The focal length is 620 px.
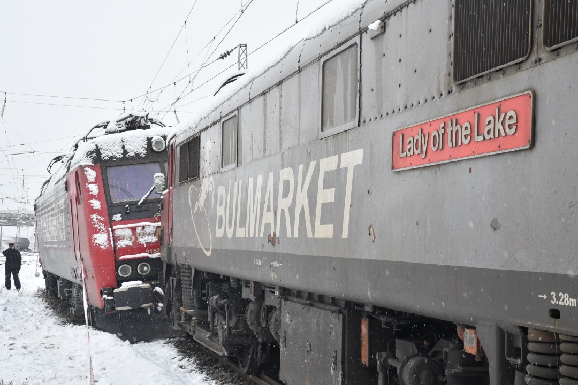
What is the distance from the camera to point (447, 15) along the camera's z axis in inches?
137

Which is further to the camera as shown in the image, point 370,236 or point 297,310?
point 297,310

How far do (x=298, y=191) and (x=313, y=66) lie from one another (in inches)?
42.0

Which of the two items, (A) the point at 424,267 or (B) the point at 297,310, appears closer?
(A) the point at 424,267

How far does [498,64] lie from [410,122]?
0.74 meters

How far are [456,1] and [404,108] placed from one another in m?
0.71

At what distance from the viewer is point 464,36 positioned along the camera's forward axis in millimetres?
3359

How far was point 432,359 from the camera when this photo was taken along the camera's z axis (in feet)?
13.1

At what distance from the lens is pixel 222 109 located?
307 inches

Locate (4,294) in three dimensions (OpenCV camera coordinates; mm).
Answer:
(-9243, 3330, 20047)

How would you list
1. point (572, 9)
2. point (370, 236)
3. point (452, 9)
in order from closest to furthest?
point (572, 9) < point (452, 9) < point (370, 236)

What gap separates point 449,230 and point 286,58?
3.10 metres

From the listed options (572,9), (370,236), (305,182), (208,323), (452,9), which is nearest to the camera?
(572,9)

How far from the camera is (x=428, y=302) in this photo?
11.4ft

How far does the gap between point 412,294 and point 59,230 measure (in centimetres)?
1366

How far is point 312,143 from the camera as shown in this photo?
5.12m

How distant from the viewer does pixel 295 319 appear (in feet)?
18.7

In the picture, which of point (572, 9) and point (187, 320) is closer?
point (572, 9)

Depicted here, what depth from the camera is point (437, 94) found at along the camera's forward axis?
3537 millimetres

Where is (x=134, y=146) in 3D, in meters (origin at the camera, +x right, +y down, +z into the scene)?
(-3.02, -0.89, 12.04)

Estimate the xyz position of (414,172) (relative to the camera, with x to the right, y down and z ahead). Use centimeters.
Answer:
(75, -12, 368)

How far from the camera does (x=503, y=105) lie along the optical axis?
301cm

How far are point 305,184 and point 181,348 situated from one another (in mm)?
6420
